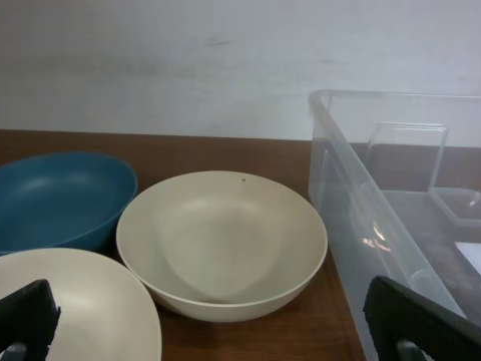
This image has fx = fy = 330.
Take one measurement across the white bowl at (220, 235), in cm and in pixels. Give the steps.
True size: about 18.3 cm
Edges: (118, 246), (326, 246)
Apparent size = 326 - 118 = 208 px
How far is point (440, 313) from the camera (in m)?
0.070
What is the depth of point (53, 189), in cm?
44.2
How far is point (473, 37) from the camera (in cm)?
51.2
